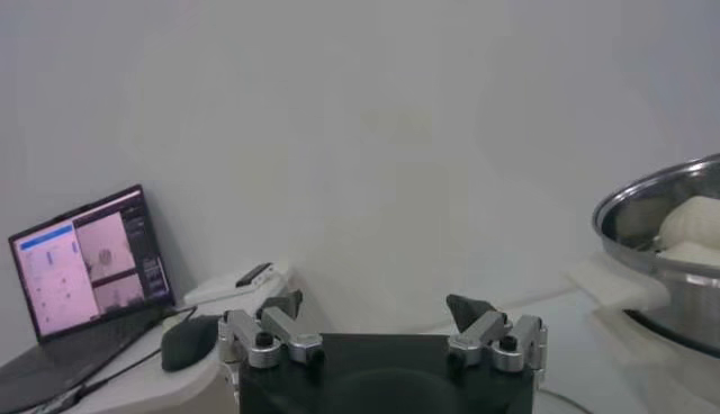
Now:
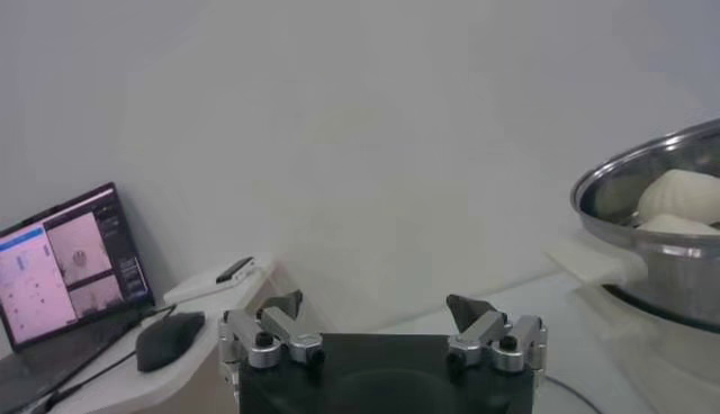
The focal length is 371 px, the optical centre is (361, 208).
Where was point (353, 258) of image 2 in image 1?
[370, 267]
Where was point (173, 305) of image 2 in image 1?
[194, 306]
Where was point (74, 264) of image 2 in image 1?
[100, 262]
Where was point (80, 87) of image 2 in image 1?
[114, 92]
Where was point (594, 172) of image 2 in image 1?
[616, 195]
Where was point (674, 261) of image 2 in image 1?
[697, 291]
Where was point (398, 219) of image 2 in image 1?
[416, 232]
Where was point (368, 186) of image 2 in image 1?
[387, 197]
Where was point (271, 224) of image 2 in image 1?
[291, 231]
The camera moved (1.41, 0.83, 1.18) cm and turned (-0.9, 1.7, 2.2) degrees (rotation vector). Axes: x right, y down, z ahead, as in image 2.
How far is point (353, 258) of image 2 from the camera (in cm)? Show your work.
In image 1: (370, 267)
Lens distortion: small
With the camera's turn undone = (370, 267) rotated by (0.9, -1.7, -2.2) degrees = (361, 261)
Disparity in x = 361 − 353 = 8 px, too small to triangulate
Estimated depth ≈ 68.9 cm
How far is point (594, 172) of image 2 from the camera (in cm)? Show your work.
In image 1: (616, 195)
Lens distortion: small
With the camera's turn undone = (616, 195) rotated by (0.9, -1.7, -2.2) degrees = (600, 180)
Disparity in y = 180 − 172 = 8 px, too small to triangulate
Estimated depth ≈ 41.3 cm
